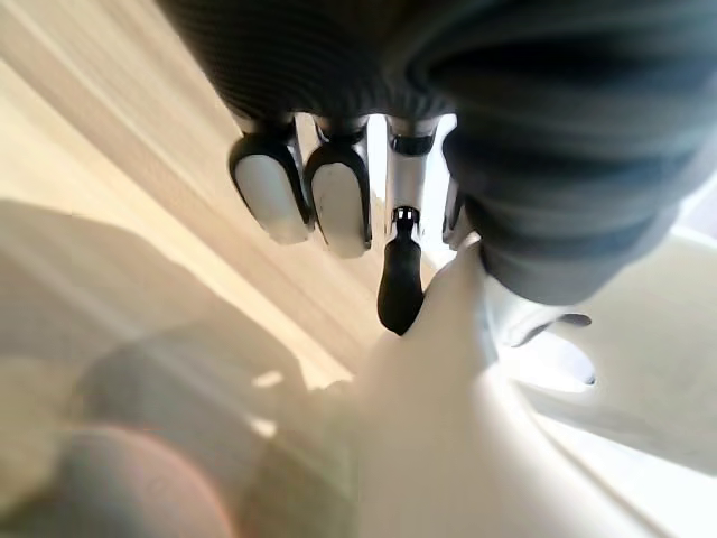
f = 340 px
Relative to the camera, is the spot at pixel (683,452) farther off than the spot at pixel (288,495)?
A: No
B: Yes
B: Yes
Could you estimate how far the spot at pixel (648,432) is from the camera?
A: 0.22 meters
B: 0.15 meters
B: 0.15 meters
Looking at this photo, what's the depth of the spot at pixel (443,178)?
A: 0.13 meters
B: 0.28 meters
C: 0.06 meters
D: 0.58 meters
A: 0.13 meters
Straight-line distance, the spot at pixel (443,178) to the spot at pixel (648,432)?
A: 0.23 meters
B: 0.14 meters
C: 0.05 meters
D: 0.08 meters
B: 0.14 meters
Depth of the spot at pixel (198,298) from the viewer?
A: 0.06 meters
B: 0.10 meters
B: 0.10 meters
